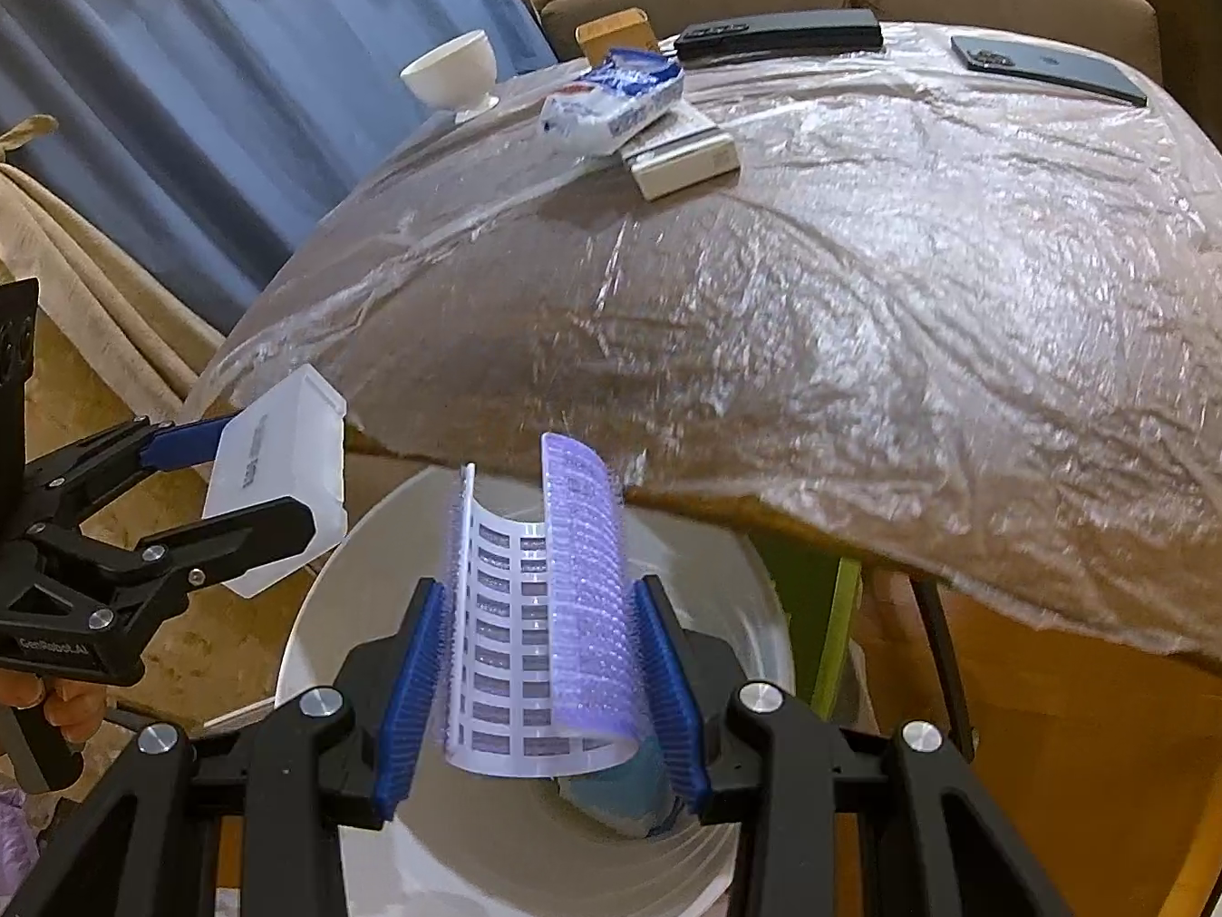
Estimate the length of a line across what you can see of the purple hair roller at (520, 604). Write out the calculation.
Real size ≈ 3.4 cm
Endpoints: (452, 603), (629, 607)
Size in the image = √((629 − 452)² + (607 − 603)²) = 177 px
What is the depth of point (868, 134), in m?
0.202
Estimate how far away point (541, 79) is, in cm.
43.7
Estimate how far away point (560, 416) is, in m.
0.188
